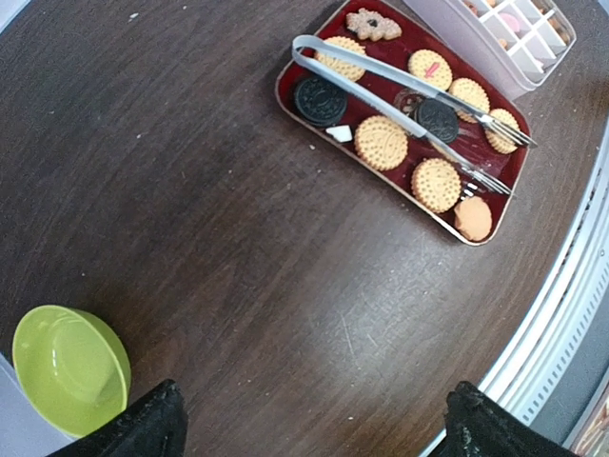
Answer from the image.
- With pixel x increasing to the right, is the lime-green round bowl at (70,361)'s x-coordinate minus the image centre's x positive or negative?
= negative
- If I flick the red tray at (472,145) sideways toward whichever left-or-right border of the image is farthest, does it go left or right?
= left
